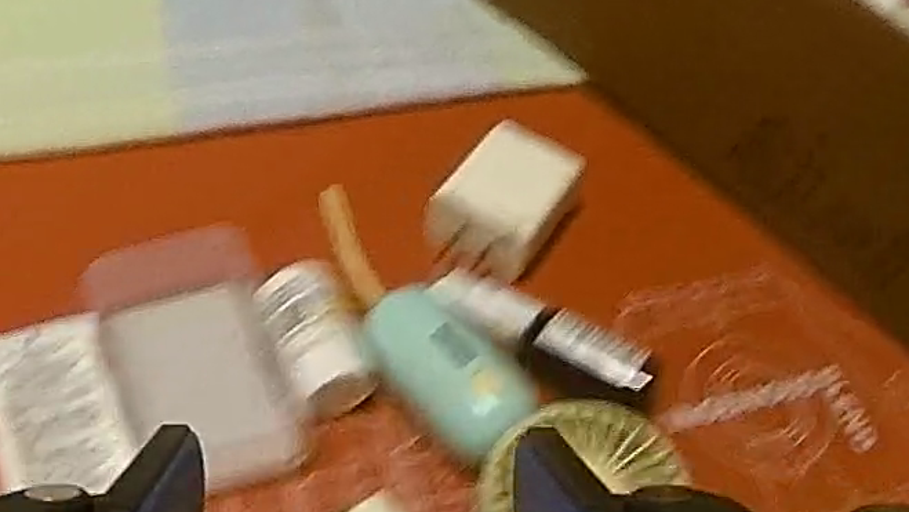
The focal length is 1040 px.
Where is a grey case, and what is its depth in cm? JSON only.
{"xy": [203, 384], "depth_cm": 33.6}
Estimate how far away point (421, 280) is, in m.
0.38
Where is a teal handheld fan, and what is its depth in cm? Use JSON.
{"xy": [451, 373], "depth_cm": 32.0}
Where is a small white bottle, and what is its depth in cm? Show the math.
Location: (309, 337)
Endpoints: (282, 268), (353, 408)
Apparent size = √((353 − 282)² + (408 − 268)²) = 157 px
Actual size ≈ 5.3 cm
Distance from the camera = focal length × actual size / apparent size = 1040 × 5.3 / 157 = 35.1 cm
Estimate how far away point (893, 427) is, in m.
0.35
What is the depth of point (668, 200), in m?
0.42
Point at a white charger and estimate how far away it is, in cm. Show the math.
Location: (504, 195)
Endpoints: (455, 166), (552, 236)
Apparent size = √((552 − 455)² + (236 − 166)²) = 120 px
Actual size ≈ 4.5 cm
Distance from the camera = focal length × actual size / apparent size = 1040 × 4.5 / 120 = 39.0 cm
